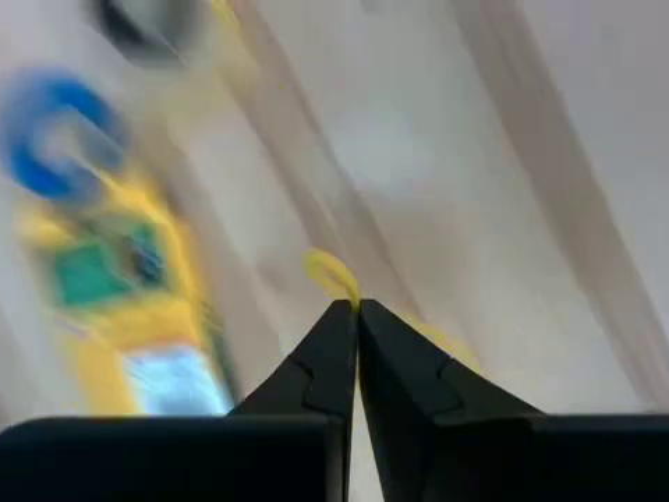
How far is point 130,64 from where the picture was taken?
0.181 meters

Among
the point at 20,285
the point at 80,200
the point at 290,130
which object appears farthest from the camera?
the point at 20,285

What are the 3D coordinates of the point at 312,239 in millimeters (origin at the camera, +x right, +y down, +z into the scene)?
(-9, -5, 179)

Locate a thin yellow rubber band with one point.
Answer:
[331,272]

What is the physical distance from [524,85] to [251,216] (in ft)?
0.359

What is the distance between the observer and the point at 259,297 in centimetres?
18.9

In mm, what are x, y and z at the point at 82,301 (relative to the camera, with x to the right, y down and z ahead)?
(-113, 23, 200)

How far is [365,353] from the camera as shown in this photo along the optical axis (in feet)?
0.299

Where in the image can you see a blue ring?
(52, 133)

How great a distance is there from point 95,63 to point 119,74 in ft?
0.040

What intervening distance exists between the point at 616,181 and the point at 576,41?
0.156 ft

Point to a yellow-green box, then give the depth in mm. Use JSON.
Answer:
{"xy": [121, 285], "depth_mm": 193}

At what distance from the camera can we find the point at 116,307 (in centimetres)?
19.5

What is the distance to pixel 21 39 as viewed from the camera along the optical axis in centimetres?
19.0

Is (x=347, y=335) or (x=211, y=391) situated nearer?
(x=347, y=335)

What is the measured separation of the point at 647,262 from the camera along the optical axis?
155 mm

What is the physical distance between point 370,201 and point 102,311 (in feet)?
0.419

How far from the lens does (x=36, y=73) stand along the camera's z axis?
19.1 cm

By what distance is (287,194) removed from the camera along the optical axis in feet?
0.582

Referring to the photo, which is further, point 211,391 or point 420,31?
point 211,391
